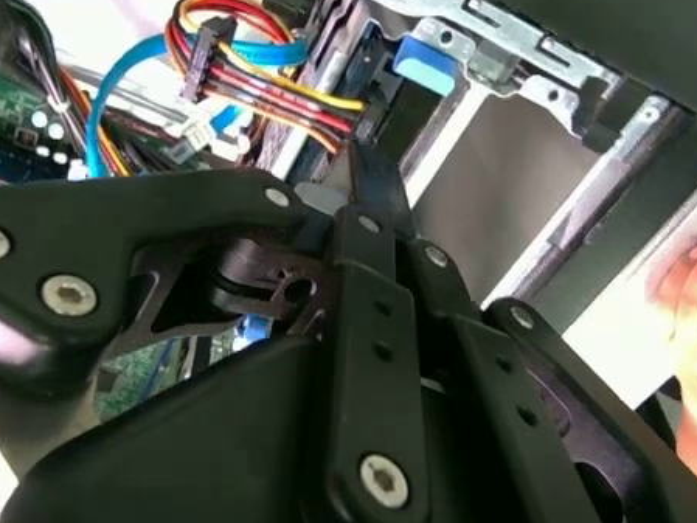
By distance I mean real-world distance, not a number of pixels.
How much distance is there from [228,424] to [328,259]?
0.042 metres

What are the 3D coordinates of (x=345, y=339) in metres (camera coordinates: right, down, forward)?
(0.000, 0.010, 0.083)

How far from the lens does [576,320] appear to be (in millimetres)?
199

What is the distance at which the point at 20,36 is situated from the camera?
0.222 meters

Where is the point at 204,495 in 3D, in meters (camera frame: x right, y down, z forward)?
(-0.015, 0.024, 0.063)

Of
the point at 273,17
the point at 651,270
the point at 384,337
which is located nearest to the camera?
the point at 384,337

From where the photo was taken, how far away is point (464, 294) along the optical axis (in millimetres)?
118

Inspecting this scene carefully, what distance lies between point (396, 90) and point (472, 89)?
0.021 meters

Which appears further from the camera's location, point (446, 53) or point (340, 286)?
point (446, 53)

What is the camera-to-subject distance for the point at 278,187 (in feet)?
0.381

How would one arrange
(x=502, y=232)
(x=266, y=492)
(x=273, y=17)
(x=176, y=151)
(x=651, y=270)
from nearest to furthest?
1. (x=266, y=492)
2. (x=273, y=17)
3. (x=502, y=232)
4. (x=176, y=151)
5. (x=651, y=270)

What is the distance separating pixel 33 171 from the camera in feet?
1.009

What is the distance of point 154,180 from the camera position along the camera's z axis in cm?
9.7

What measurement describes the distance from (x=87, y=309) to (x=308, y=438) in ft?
0.097

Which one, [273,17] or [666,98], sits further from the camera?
[273,17]

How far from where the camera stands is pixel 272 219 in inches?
4.17

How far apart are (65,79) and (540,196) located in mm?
196

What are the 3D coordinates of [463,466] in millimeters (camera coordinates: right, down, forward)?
(15, 27, 84)

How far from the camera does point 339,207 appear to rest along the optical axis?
0.125m

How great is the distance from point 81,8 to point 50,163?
0.082 metres

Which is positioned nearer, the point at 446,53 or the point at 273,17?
the point at 446,53

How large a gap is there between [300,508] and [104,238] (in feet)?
0.139

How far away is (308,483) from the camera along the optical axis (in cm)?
6.7
